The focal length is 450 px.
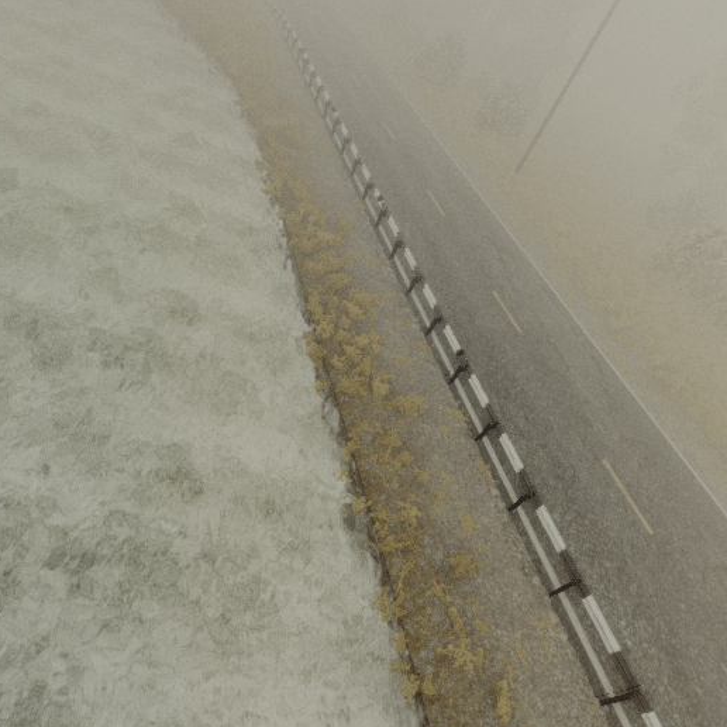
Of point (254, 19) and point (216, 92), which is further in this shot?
point (254, 19)

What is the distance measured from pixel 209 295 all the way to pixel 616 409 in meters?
13.7

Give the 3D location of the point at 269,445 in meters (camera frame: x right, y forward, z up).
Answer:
(-2.25, 11.16, -2.00)

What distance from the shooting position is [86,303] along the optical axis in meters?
12.4

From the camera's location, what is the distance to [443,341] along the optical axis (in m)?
14.5

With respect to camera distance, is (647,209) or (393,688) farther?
(647,209)

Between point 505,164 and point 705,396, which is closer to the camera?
point 705,396

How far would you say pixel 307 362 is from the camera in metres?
13.0

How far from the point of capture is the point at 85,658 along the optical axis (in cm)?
768

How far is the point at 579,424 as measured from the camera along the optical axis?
536 inches

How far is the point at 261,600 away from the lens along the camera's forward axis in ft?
29.3

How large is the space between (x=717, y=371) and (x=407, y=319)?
47.7 feet

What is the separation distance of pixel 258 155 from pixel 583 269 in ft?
52.3

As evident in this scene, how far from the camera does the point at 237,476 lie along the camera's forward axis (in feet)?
34.2

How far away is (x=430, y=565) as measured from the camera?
967 cm

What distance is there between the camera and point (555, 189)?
27.5 metres

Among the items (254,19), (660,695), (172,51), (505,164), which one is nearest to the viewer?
(660,695)

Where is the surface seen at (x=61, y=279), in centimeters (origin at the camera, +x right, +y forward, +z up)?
(-815, 1270, 228)

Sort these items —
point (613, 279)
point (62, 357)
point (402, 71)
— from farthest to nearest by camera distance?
1. point (402, 71)
2. point (613, 279)
3. point (62, 357)

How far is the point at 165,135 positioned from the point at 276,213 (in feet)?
22.7

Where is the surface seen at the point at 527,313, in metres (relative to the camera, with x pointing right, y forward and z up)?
(6.35, 16.97, 1.93)
